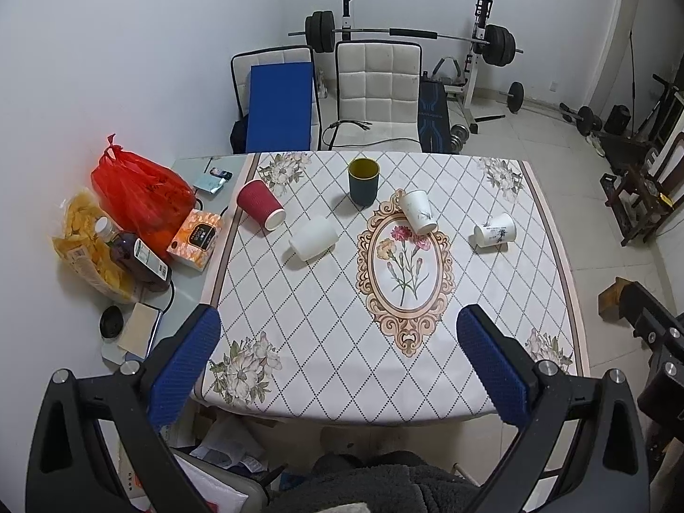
Would the red plastic bag at <145, 197> be cut away before the middle if you cropped the photo bit by bit from its left side? yes
Which is nearer the right edge of the frame, the dark green cup at <364, 170> or the red cup at <254, 199>? the dark green cup
If this photo were flipped left-to-right, would the red cup at <254, 199> be to the left or right of the dark green cup at <364, 170>? right
